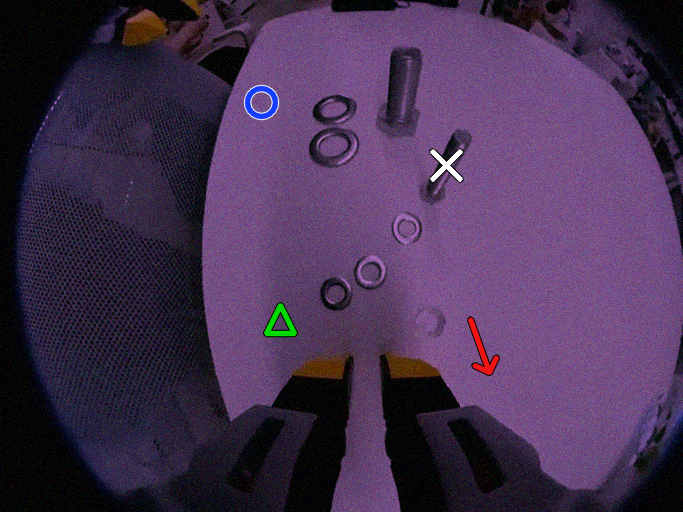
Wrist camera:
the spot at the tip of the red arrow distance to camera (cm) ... 12.0
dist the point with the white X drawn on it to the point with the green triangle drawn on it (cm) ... 13.2
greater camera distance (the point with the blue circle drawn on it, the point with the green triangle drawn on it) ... point with the blue circle drawn on it
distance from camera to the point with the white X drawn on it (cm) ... 10.3
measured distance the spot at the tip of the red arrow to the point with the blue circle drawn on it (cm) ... 29.6
